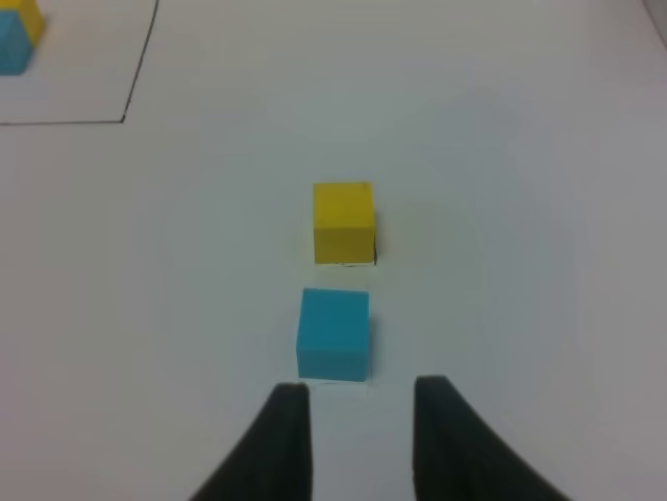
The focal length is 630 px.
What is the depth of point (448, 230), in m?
0.469
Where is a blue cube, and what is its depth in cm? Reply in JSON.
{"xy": [334, 333], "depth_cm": 36.7}
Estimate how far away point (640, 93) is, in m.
0.571
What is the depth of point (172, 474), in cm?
35.6
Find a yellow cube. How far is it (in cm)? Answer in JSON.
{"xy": [344, 221], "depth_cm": 41.8}
